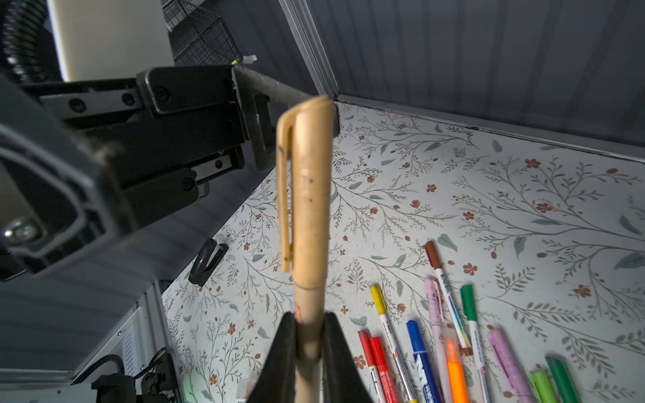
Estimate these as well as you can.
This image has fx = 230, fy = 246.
**Which object lies further away from the lens, pixel column 549, row 32 or pixel column 323, row 376? Answer in a sentence.**
It's pixel column 549, row 32.

**Of the two, pixel column 453, row 48 and pixel column 105, row 121, which one is farther back? Tell me briefly.**
Pixel column 453, row 48.

**Tell me the distance from the viewpoint to pixel column 206, row 292. [m] Answer in a sentence.**
I'd estimate 0.523 m.

**Guess how far pixel column 509, row 144 is from the lens. [m] Tell me briefly.**
0.387 m, roughly.

**I'd like the distance from the camera to pixel column 366, row 299. [m] Tell me briefly.**
0.363 m, roughly.

